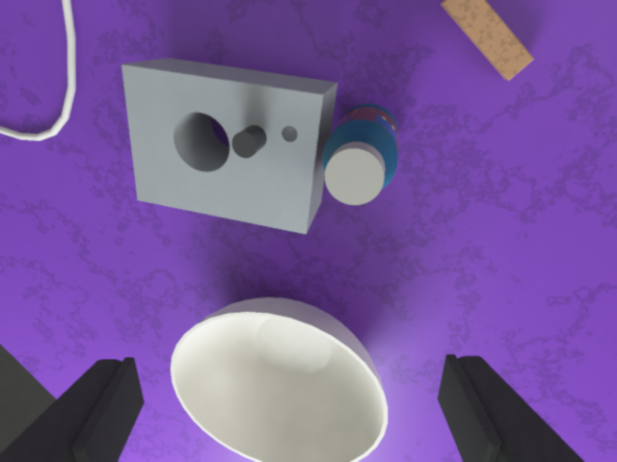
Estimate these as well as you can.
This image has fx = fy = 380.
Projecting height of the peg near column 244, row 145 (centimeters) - 1.8cm
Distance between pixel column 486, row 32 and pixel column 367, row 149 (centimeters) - 10.9cm
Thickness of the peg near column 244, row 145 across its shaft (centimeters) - 1.5cm
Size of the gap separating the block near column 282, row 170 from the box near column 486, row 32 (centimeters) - 7.6cm
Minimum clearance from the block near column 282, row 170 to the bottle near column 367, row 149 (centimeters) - 0.5cm
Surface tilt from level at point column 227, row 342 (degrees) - 44°
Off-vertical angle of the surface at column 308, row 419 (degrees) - 36°
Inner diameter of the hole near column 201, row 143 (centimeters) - 3.8cm
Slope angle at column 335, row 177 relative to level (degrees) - 0°
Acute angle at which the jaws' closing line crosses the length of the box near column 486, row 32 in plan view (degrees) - 42°
